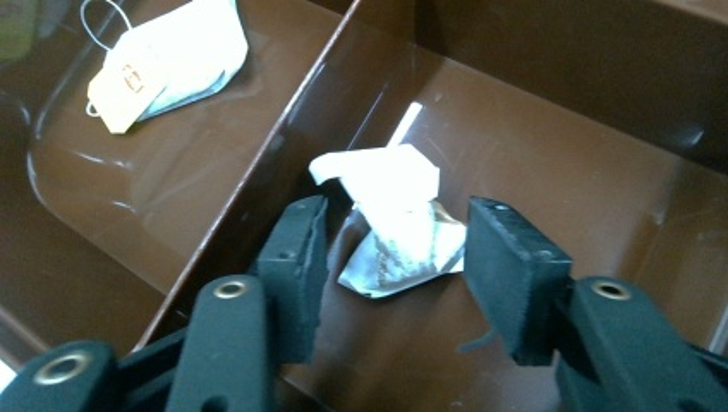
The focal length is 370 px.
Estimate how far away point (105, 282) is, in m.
0.114
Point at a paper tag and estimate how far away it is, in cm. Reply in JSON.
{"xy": [127, 84], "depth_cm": 14.0}
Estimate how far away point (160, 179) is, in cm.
13.8
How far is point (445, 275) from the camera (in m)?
0.117
